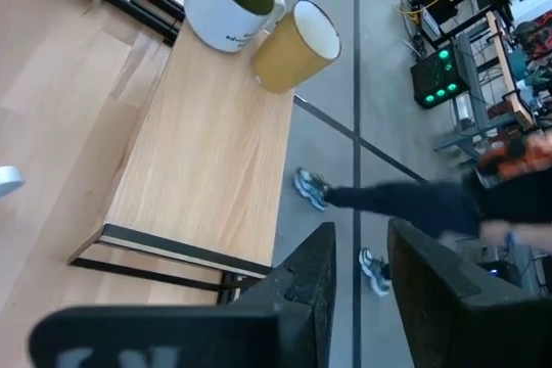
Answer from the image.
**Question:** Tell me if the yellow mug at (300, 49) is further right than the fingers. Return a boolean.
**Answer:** False

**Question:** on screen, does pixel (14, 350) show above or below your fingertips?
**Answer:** Pixel (14, 350) appears below the fingertips in the shot.

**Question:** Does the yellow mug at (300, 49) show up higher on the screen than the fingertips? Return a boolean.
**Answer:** True.

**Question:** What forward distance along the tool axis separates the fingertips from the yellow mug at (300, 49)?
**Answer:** About 15.4 in, forward only.

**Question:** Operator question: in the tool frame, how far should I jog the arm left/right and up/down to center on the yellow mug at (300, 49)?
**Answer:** The gripper should go 1.6 in to the left and 2.6 in up.

